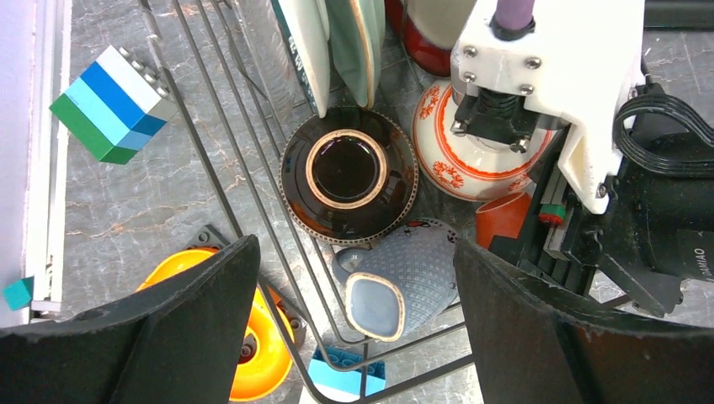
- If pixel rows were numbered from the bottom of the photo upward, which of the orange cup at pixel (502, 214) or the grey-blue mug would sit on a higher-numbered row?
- The orange cup
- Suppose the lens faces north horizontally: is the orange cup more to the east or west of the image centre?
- East
